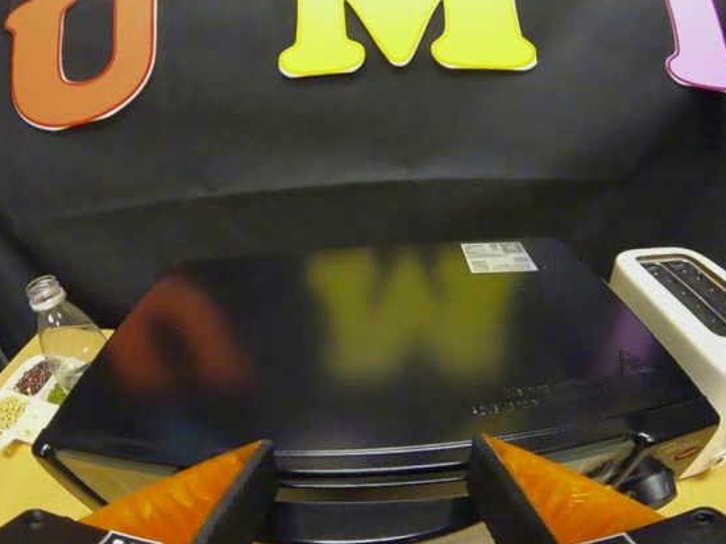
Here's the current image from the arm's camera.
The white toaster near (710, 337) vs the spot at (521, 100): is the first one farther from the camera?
No.
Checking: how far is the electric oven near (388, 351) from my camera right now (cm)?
19.0 centimeters.
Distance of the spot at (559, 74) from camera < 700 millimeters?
Yes.
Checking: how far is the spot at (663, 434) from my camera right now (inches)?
4.8 inches.
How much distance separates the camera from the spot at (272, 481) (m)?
0.127 meters.
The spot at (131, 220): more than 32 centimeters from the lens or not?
Yes.
